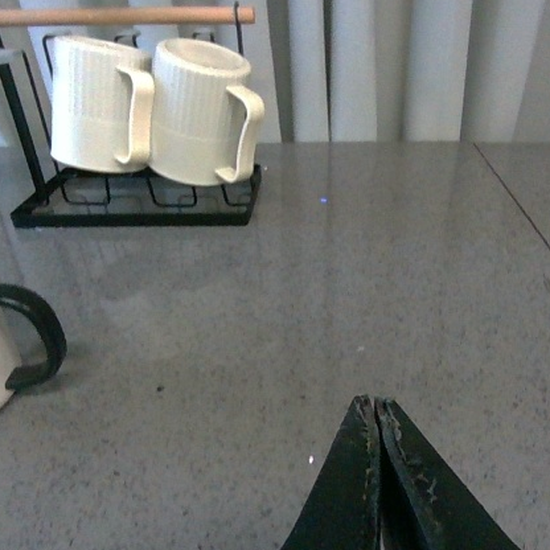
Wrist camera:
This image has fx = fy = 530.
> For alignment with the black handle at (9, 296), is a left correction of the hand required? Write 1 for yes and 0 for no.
1
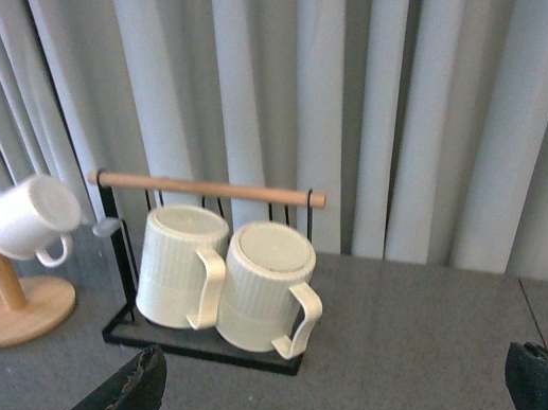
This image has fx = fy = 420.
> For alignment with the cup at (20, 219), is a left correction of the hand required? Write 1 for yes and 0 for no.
1
